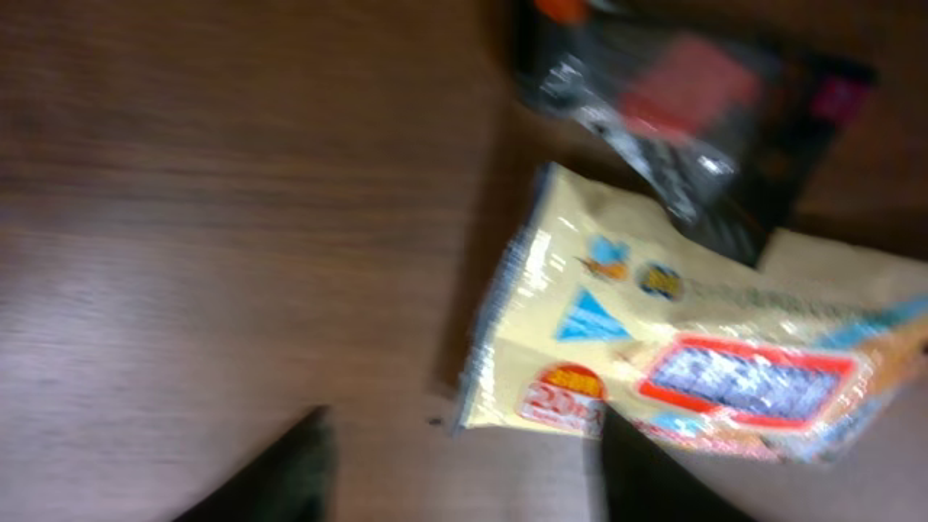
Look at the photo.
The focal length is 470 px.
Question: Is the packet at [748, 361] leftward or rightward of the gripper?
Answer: right

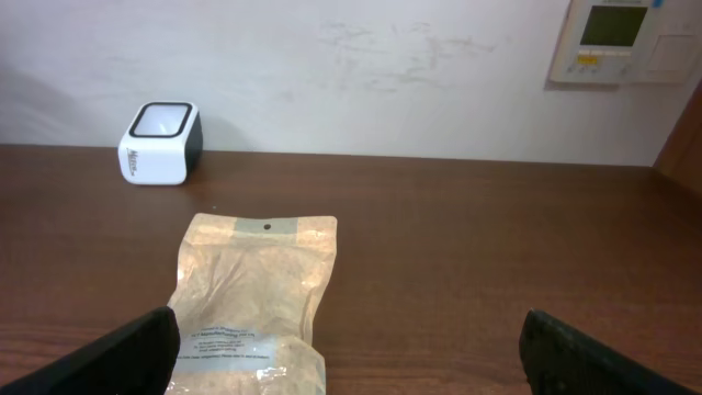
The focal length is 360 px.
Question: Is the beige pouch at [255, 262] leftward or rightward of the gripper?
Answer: left

